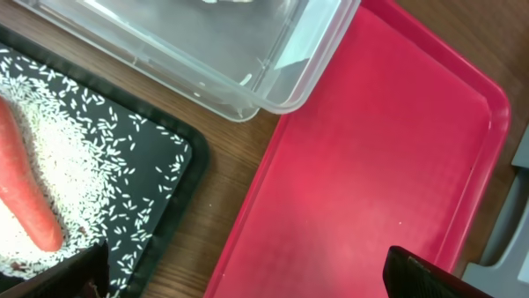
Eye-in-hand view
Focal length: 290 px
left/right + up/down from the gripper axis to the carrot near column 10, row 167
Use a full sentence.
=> It's 17.1 cm to the left and 2.3 cm down in the gripper's frame.
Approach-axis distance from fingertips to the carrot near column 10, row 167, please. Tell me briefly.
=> 11.0 cm more.
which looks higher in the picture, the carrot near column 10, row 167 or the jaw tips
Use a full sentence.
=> The carrot near column 10, row 167 is higher in the picture.
